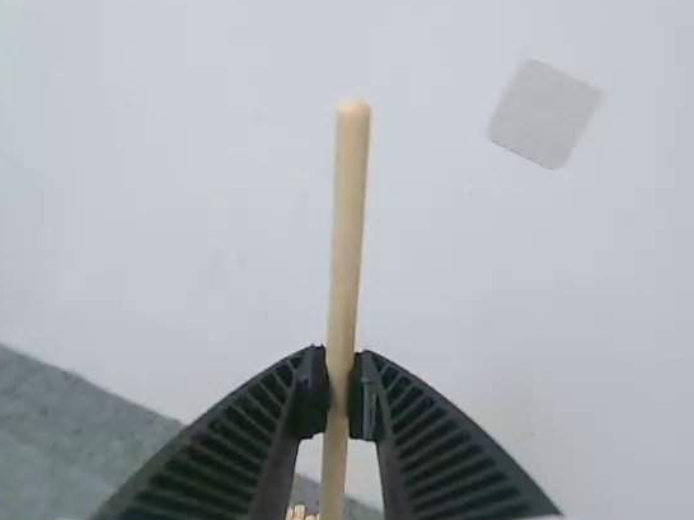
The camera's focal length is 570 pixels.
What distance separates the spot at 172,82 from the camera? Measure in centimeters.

It's roughly 43.9 centimetres from the lens.

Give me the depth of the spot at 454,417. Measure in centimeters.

9.9 centimetres, roughly.

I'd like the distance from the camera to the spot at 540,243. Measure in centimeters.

About 40.9 centimetres from the camera.

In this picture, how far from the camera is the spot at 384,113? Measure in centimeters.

Maybe 40.6 centimetres.

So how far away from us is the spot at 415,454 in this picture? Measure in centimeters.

Roughly 9.4 centimetres.

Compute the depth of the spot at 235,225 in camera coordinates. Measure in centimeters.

The camera is 47.0 centimetres from the spot at 235,225.

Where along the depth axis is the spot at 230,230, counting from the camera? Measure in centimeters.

About 47.3 centimetres from the camera.

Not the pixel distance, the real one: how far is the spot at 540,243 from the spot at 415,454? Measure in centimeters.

They're about 34.3 centimetres apart.

